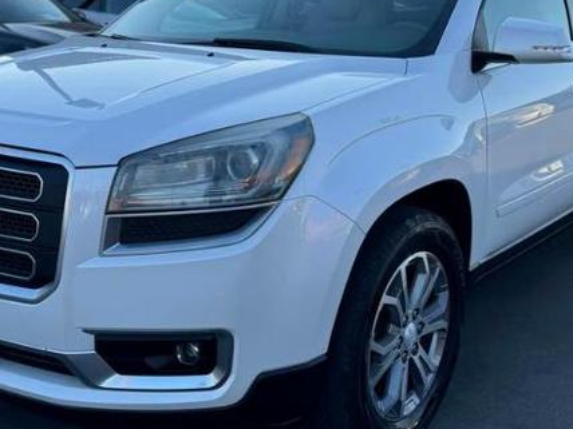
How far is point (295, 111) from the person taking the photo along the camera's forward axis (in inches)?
104

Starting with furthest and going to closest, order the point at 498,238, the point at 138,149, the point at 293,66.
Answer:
the point at 498,238
the point at 293,66
the point at 138,149

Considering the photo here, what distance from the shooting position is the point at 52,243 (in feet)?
8.29

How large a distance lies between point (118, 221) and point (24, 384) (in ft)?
1.84

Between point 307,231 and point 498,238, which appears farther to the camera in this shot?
point 498,238

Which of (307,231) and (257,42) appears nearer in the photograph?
(307,231)

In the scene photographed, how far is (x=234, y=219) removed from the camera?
2.50 m

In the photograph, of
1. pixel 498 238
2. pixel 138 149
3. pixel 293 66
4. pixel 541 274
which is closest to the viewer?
pixel 138 149

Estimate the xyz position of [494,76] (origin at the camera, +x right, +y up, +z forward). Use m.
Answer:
(0.81, 0.53, 3.44)

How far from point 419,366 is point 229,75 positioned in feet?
4.04

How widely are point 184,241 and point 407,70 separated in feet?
3.60

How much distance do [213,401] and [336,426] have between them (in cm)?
52

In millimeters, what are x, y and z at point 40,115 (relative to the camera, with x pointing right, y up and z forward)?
(-725, 294, 2648)

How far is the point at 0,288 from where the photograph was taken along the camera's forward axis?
8.67 feet

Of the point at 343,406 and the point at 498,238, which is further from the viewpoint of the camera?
the point at 498,238

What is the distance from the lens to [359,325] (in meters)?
2.76

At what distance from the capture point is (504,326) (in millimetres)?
4327

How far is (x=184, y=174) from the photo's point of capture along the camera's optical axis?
98.2 inches

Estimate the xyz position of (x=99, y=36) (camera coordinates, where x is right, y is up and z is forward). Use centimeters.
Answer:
(-84, 80, 402)

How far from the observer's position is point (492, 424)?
3406mm

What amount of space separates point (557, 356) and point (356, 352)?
5.25 feet

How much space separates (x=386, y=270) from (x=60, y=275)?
99 cm

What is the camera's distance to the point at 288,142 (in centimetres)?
257
